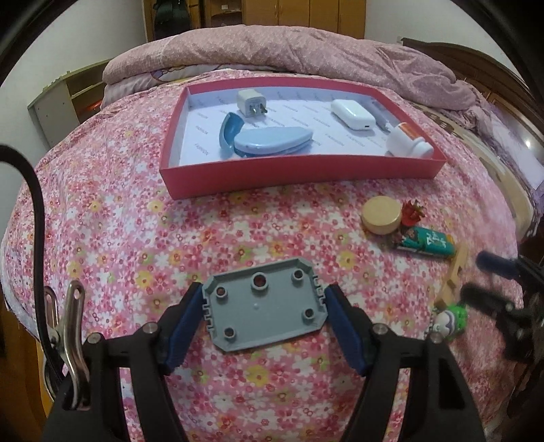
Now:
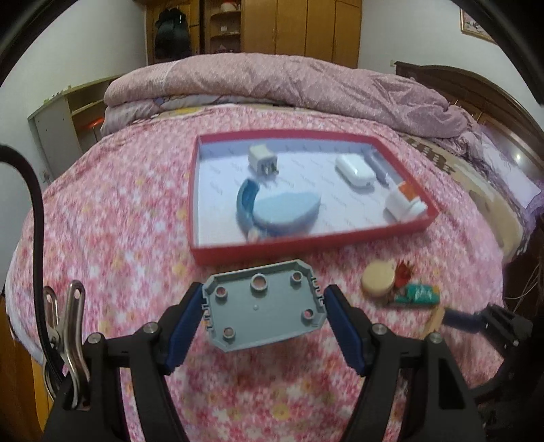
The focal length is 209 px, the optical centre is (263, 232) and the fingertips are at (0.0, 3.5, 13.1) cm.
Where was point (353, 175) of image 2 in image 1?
[350, 117]
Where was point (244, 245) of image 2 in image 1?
[220, 162]
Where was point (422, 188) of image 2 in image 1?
[426, 134]
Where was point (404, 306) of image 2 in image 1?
[414, 252]
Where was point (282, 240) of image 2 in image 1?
[262, 157]
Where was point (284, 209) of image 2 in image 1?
[269, 137]
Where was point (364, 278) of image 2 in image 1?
[365, 214]
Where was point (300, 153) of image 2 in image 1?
[294, 101]
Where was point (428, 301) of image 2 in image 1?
[442, 250]
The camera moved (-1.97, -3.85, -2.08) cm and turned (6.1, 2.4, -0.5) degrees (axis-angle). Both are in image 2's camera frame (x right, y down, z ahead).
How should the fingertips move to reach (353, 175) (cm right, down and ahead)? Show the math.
Same point in image 1: (350, 117)
Lens distortion: too large to triangulate
Estimated depth ≈ 23.2 cm
Right of the camera ≈ 11.0 cm
Down from the camera ≈ -7.0 cm
Offset = (right, down, depth) - fingertips = (11.0, -7.0, 23.2) - (0.0, 3.5, 13.1) = (11.0, -10.5, 10.1) cm
Would closing now pinch that exact spot? no
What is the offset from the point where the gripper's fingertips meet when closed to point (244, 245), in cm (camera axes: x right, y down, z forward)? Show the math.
Same point in image 1: (220, 162)
Lens distortion: small
Without the rotation = (220, 162) rotated by (-6.1, -2.4, 0.5) degrees = (213, 185)
Parallax in y = 185 - 245 = -60 px
Pixels from centre = 185 - 232 = -47 px
Depth = (focal length * move down - pixels from centre * move ahead) / parallax = (209 * (-3.85) - (-47) * (-2.08)) / (-60) = (-804.65 - 97.76) / (-60) = -902.41 / (-60) = 15.0 cm
Right of the camera = (x - centre x) * depth / focal length = (244 - 263) * 15.0 / 209 = -1.4 cm
Down from the camera = (y - centre y) * depth / focal length = (245 - 232) * 15.0 / 209 = 0.9 cm
Offset = (right, down, depth) - fingertips = (-1.4, 0.9, 15.0) - (0.0, 3.5, 13.1) = (-1.4, -2.6, 1.9) cm
Would closing now pinch that exact spot? no
